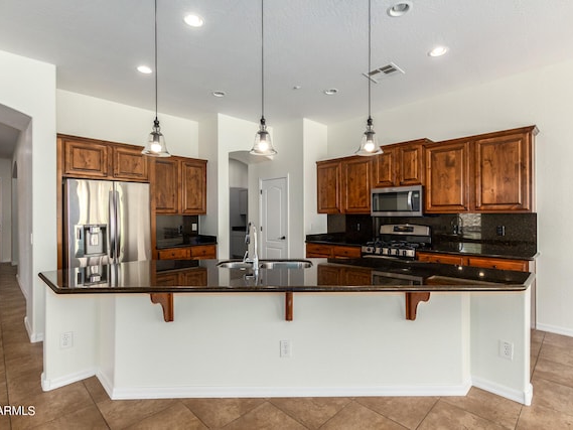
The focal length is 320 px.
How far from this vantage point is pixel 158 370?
228cm

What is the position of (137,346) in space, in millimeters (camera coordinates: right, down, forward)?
(-1045, 925, 2264)

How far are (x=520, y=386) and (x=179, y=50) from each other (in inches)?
153

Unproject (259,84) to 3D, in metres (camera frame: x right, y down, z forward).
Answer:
(-0.33, -1.58, 3.90)

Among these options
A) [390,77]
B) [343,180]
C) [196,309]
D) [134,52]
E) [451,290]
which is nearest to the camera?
[451,290]

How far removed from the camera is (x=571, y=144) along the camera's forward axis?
3.40 metres

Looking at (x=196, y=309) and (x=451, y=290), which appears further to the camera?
(x=196, y=309)

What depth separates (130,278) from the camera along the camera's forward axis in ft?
6.86

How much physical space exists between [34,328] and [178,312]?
2.16 meters

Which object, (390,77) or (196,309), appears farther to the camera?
(390,77)

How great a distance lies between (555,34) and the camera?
111 inches

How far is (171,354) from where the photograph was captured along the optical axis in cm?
228

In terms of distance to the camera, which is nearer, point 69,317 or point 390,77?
point 69,317

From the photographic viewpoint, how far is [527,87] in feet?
12.0

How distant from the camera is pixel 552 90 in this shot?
3.49m

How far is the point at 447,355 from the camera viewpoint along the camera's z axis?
2262 mm

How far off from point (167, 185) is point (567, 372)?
15.8ft

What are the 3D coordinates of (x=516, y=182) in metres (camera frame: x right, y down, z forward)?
(2.44, -0.34, 3.42)

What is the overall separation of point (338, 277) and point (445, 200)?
8.29 ft

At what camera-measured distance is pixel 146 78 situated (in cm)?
369

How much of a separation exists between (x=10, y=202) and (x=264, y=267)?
8.90m

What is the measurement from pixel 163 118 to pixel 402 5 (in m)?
3.82

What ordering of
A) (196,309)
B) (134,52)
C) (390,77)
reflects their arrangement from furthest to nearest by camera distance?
(390,77), (134,52), (196,309)
